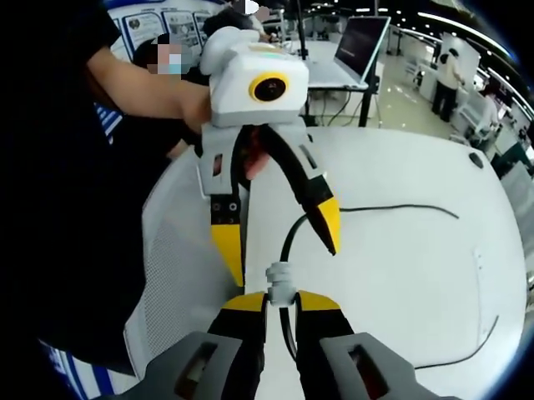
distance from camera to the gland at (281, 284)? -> 111 mm
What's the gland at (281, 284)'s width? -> 16 mm
